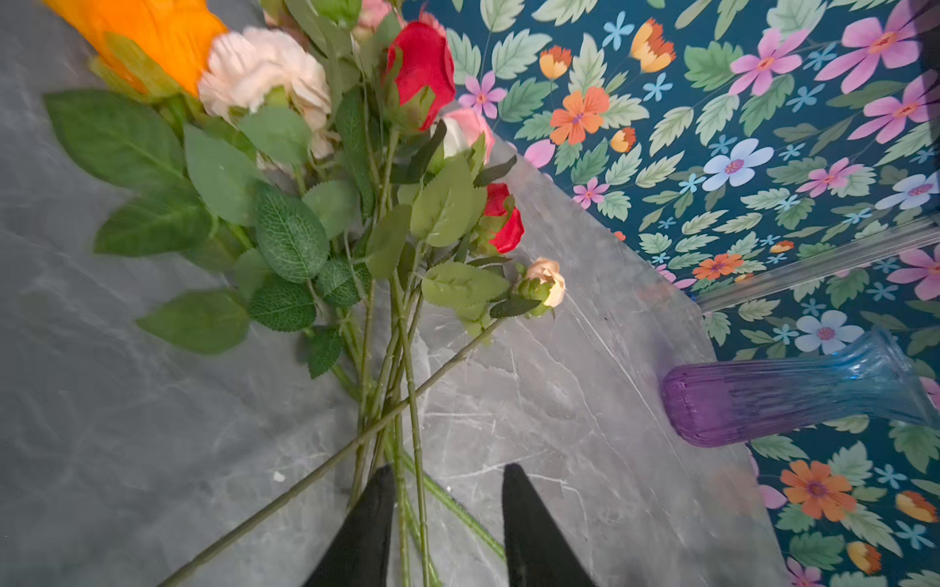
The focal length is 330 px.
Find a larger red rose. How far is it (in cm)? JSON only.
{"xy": [426, 70], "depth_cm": 20.8}
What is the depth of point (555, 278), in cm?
32.3
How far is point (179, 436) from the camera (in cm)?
15.0
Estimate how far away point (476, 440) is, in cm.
24.8
